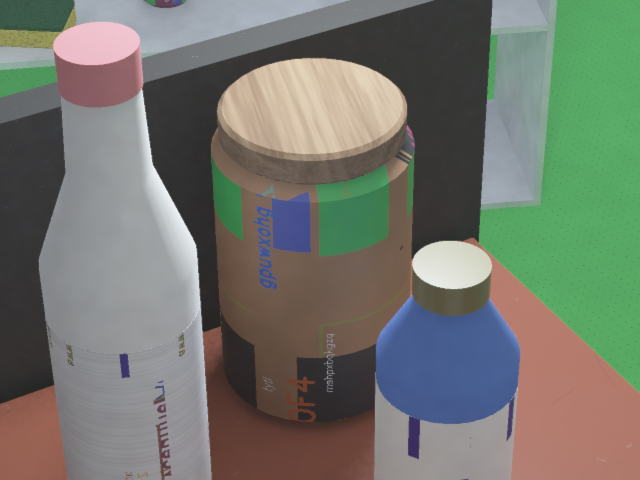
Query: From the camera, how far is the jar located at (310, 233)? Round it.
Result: approximately 70 cm
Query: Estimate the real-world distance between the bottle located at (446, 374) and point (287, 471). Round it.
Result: approximately 13 cm
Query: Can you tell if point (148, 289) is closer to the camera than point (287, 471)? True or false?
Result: true
